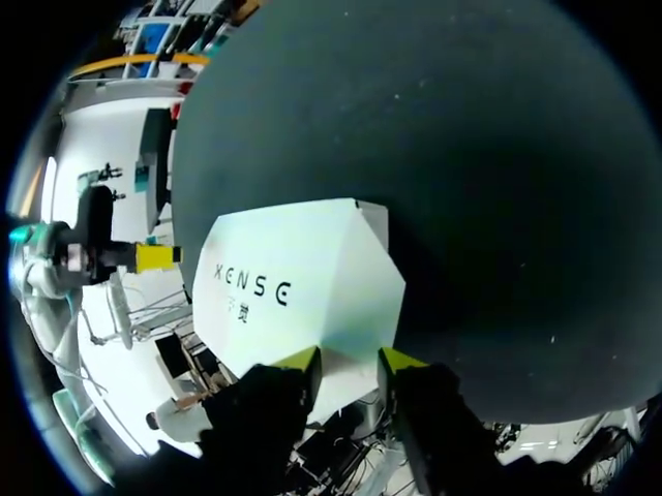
Need to know the nearer one: the point at (182,381) or the point at (289,236).
A. the point at (289,236)
B. the point at (182,381)
A

What's the additional depth of the point at (217,122) compared with the point at (350,114)?
A. 126 millimetres
B. 178 millimetres
A

Could you work out the distance between the point at (289,236) and the point at (350,114)?
A. 112 millimetres
B. 419 millimetres
C. 58 millimetres
D. 217 millimetres
A

What's the z-distance of the point at (247,126) from the camera?
A. 47 millimetres
B. 224 millimetres
C. 103 millimetres
B

Can you tell how far the point at (394,251) is from the camera?
A. 155 millimetres
B. 272 millimetres
C. 479 millimetres
D. 88 millimetres
A

How far is the point at (372,338) to the point at (394,251)?
A. 65 millimetres
B. 138 millimetres
A

Checking: how far is the point at (182,381) from the point at (247,126)?
A. 4969 millimetres
B. 7139 millimetres
C. 3459 millimetres
C

what is distance of the point at (372,338) to the camera
A. 182 millimetres
B. 411 millimetres
C. 121 millimetres
D. 273 millimetres
C

